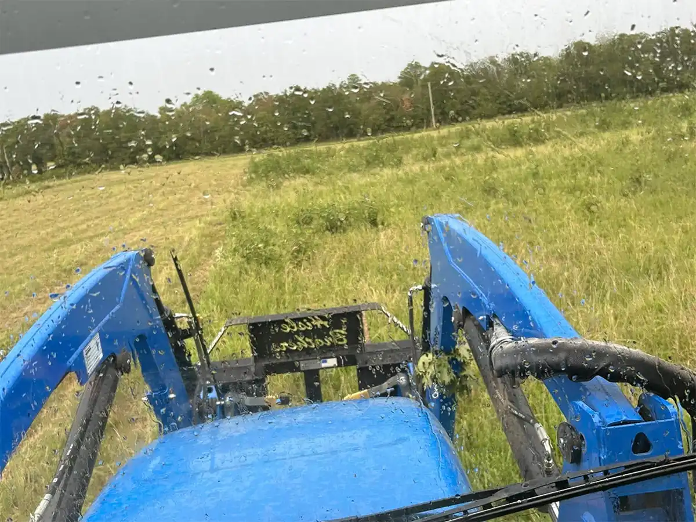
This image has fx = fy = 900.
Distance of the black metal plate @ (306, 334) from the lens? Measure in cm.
477.8 cm.
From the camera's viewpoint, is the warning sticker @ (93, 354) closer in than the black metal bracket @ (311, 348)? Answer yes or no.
Yes.
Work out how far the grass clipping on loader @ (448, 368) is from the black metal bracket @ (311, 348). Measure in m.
0.821 m.
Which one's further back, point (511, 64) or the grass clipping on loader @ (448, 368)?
The grass clipping on loader @ (448, 368).
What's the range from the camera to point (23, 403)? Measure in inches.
128.2 in.
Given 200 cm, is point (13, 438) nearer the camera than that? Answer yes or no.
No.
